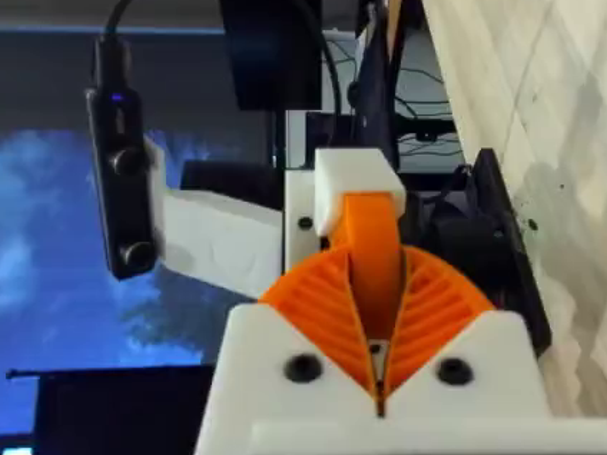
In this picture, how far from the camera is pixel (53, 335)? No need to be exact. Answer in a sentence. Answer: The camera depth at pixel (53, 335) is 7 feet.
Let me know the depth of pixel (43, 295). No need to be exact. Answer in a sentence. Answer: From the viewpoint of this photo, pixel (43, 295) is 8 feet away.
distance pixel (43, 295) and pixel (599, 86)
No need to be exact. Answer in a sentence. Answer: The actual distance between pixel (43, 295) and pixel (599, 86) is close to 8 feet.
Tell me the distance from the viewpoint to pixel (266, 96). No need to be exact. Answer in a sentence. Answer: Pixel (266, 96) has a depth from the camera of 7 feet.
For the log: distance between pixel (189, 82) and pixel (590, 76)? No need to be exact. Answer in a sentence. Answer: Pixel (189, 82) and pixel (590, 76) are 9 feet apart.
What's the depth of pixel (89, 352) in this frame? No need to be exact. Answer in a sentence. Answer: The camera is separated from pixel (89, 352) by 7 feet.
What's the depth of pixel (599, 86) in this frame? No need to be exact. Answer in a sentence. Answer: The range from the camera to pixel (599, 86) is 1 foot.
Please estimate how far pixel (266, 96) lies from pixel (89, 352). No need to be exact. Answer in a sentence. Answer: Measured point to point, pixel (266, 96) and pixel (89, 352) are 4 feet apart.
